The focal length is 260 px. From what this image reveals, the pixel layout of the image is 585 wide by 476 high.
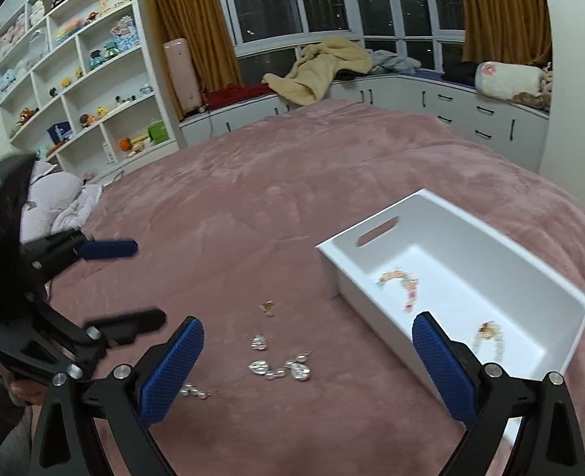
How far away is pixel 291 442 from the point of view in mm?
211

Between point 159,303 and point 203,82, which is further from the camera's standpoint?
point 203,82

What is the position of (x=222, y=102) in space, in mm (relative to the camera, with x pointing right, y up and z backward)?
(-504, 953, -1599)

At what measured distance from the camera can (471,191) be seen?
17.47 inches

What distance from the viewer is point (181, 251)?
0.490 m

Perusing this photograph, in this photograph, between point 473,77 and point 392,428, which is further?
point 473,77

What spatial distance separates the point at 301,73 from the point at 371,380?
214.1 centimetres

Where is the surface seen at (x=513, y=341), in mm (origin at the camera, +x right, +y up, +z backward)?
(278, -132, -215)

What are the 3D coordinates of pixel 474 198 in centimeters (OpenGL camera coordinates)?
(37.0, 8.3, -42.7)

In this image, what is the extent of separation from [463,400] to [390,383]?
220 mm

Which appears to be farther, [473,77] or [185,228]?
[473,77]

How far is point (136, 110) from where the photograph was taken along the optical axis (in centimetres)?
110.7

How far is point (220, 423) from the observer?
0.246 meters

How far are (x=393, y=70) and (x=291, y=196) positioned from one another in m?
1.983

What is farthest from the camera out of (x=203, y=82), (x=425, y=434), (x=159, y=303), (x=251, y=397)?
(x=203, y=82)

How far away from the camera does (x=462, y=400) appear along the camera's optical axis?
56mm

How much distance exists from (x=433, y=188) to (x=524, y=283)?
0.311 m

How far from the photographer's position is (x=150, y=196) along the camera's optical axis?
830mm

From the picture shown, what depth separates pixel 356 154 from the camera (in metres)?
0.618

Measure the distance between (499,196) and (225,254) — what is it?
0.567m

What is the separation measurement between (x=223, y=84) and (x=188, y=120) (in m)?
0.451

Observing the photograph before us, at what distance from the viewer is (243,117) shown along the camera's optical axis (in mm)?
1605

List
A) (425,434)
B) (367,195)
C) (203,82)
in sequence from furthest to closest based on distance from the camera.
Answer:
(203,82) → (367,195) → (425,434)
